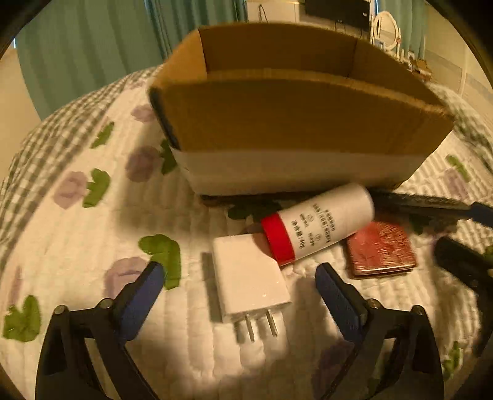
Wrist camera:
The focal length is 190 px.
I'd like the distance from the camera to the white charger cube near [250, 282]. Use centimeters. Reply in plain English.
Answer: The estimated depth of the white charger cube near [250, 282] from the camera is 10.3 centimeters.
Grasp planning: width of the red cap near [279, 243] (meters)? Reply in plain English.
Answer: The real-world width of the red cap near [279, 243] is close to 0.013 meters.
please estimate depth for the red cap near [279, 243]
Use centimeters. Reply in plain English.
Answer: Looking through the camera, the red cap near [279, 243] is about 11.3 centimeters away.
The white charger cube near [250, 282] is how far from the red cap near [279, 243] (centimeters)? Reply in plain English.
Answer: The real-world distance between the red cap near [279, 243] and the white charger cube near [250, 282] is approximately 3.0 centimeters.
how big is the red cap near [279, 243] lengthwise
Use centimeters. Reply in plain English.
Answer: The true length of the red cap near [279, 243], not its pixel size, is 3.3 centimeters.
